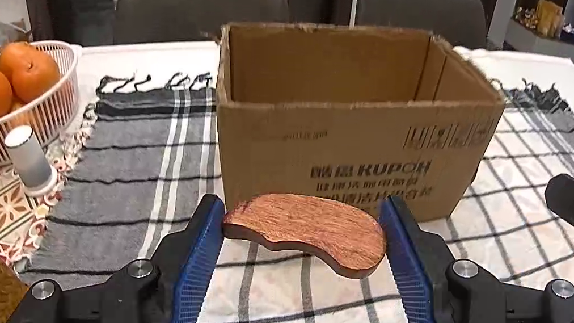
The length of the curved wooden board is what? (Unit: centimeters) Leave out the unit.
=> 5.0
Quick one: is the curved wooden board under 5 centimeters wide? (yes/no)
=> yes
